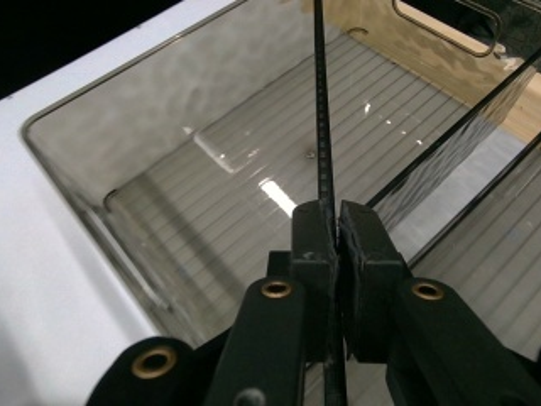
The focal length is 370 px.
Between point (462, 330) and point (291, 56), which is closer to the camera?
point (462, 330)

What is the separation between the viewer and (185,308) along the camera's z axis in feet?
0.699

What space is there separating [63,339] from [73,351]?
0.39 inches

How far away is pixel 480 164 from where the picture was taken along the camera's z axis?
23.5 cm

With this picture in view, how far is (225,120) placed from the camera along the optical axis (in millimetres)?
276

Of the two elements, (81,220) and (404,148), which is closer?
(81,220)

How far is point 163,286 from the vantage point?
21.1 centimetres

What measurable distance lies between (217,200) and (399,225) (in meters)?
0.118

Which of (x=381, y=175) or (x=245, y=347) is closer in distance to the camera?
(x=245, y=347)

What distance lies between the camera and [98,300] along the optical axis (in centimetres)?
22.3

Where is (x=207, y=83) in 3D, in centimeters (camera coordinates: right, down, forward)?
(-4.3, -8.1, 25.3)

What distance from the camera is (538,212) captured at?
0.703 feet

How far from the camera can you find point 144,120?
238 mm

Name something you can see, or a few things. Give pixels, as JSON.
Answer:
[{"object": "thin black chopstick", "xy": [322, 109]}]

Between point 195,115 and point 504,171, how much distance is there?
210mm

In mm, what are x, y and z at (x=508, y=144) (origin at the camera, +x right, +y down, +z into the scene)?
(162, -40, 239)

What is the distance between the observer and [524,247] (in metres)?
0.204

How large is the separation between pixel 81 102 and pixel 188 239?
97mm
